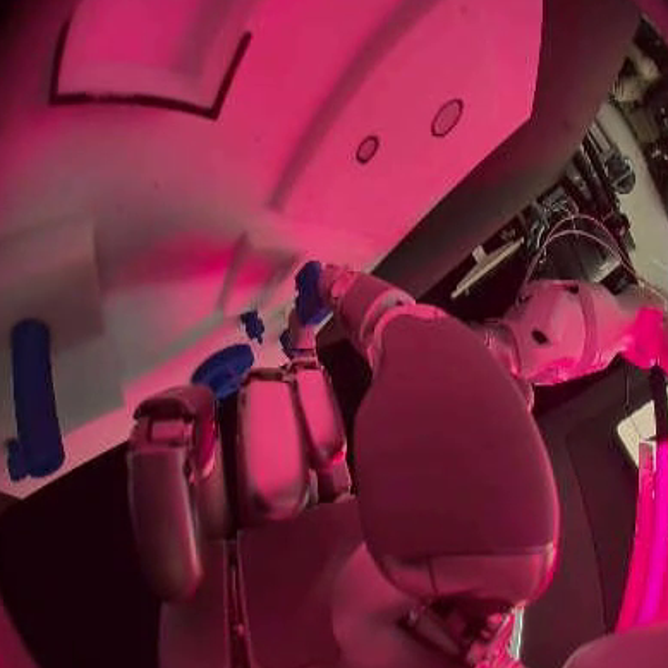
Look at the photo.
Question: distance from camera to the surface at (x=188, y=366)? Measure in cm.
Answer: Approximately 16.4 centimetres.

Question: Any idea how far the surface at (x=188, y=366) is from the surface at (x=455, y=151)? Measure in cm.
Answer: Approximately 23.3 centimetres.

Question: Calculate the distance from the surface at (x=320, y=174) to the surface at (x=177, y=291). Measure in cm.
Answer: Approximately 7.9 centimetres.

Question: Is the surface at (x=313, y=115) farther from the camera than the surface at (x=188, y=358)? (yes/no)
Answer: No.

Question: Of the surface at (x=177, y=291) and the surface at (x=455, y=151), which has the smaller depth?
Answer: The surface at (x=177, y=291).

